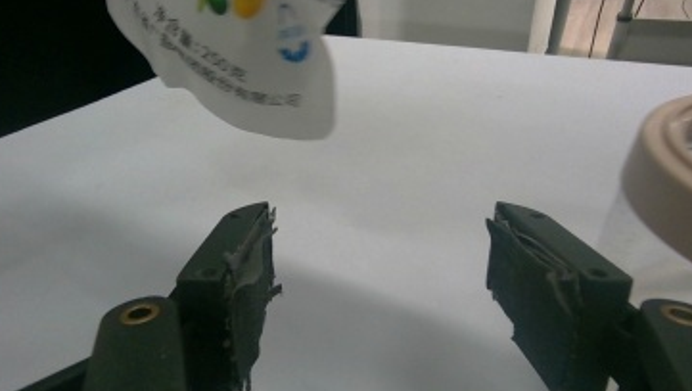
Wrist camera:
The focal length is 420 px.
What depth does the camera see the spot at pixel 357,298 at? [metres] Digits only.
0.186
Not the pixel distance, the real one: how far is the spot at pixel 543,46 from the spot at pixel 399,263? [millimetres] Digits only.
2205
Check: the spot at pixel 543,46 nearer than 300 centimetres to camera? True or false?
true
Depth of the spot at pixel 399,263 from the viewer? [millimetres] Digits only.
202
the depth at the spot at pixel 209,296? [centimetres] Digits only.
7.0
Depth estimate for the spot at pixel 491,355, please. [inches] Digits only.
6.2
